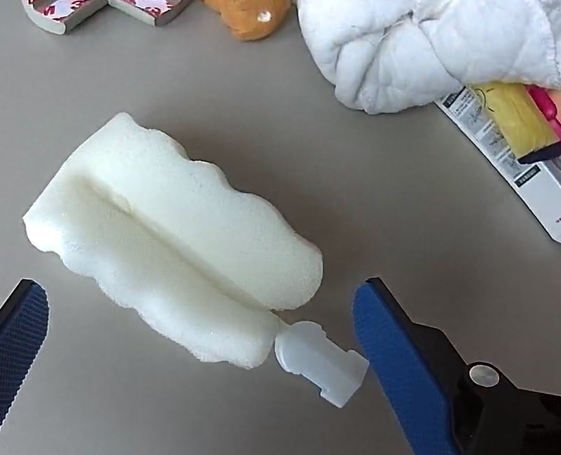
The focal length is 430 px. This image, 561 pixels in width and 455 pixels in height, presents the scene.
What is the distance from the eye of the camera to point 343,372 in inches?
5.22

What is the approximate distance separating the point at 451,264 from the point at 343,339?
6.2 centimetres

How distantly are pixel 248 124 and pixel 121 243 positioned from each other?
8.3 centimetres

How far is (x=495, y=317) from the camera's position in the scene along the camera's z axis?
0.176m

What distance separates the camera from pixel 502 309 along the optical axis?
179mm

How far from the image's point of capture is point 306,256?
4.93 inches

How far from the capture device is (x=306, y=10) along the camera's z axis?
16.9 centimetres

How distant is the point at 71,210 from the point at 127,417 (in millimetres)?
67

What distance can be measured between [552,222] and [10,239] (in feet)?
0.816

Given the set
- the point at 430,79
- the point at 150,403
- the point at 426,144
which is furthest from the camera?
the point at 426,144

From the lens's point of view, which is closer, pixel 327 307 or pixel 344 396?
pixel 344 396

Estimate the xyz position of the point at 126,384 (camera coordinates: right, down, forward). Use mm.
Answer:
(-46, 50, 125)

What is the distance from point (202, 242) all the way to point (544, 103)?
195mm

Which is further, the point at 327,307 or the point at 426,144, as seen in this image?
the point at 426,144

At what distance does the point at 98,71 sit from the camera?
166mm

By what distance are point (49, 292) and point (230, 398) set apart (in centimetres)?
6.8

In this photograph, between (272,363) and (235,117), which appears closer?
(272,363)

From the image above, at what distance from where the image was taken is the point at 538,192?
0.198 meters

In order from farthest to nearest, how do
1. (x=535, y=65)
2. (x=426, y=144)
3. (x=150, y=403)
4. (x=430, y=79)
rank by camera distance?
(x=426, y=144) > (x=430, y=79) > (x=535, y=65) > (x=150, y=403)

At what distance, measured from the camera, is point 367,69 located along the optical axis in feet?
0.579

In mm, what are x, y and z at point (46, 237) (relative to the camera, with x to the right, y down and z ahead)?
(-65, 4, 109)

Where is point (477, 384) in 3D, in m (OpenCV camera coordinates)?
(0.040, 0.032, 0.077)

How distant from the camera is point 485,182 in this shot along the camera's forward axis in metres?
0.205
